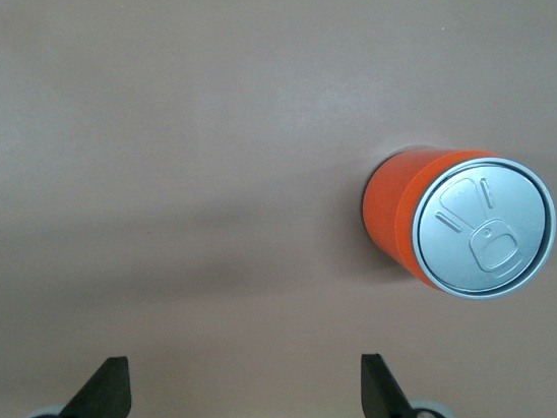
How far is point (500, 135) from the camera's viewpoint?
625 mm

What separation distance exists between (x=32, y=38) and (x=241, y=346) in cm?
58.8

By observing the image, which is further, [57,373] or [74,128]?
[57,373]

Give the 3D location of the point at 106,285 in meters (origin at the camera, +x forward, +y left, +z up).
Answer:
(0.647, 0.288, -0.127)

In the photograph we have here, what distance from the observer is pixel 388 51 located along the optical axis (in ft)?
1.977

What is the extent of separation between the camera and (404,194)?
0.481m

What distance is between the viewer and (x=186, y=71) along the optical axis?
23.62 inches

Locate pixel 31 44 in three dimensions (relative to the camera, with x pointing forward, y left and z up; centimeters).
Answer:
(58.8, 37.4, 24.9)

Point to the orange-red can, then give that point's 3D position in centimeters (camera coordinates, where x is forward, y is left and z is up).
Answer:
(458, 225), at (44.8, -20.5, -1.9)

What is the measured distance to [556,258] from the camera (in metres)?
0.658

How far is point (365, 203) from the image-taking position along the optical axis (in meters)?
0.609

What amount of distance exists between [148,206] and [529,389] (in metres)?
0.731

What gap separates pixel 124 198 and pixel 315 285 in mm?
342

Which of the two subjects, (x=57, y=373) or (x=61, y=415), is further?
(x=57, y=373)

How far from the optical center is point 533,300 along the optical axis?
668 mm

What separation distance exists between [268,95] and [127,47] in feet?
0.738

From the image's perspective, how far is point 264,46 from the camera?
59.7cm
